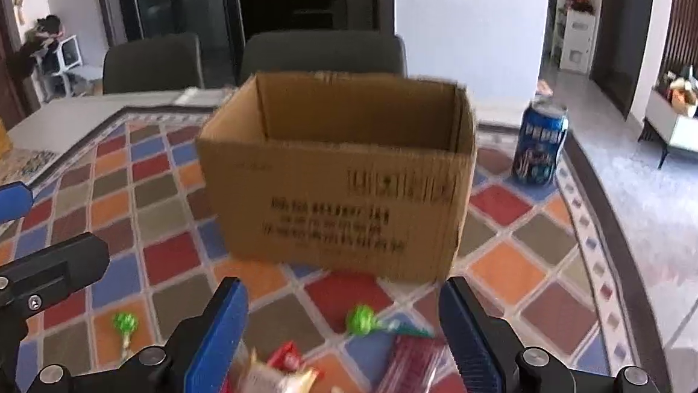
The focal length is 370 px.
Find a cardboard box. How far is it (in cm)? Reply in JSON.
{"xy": [326, 171], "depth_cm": 28.4}
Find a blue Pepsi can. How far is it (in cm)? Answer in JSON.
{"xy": [543, 127], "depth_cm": 40.5}
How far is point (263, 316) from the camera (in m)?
0.326
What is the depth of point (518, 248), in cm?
37.4
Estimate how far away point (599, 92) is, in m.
2.599
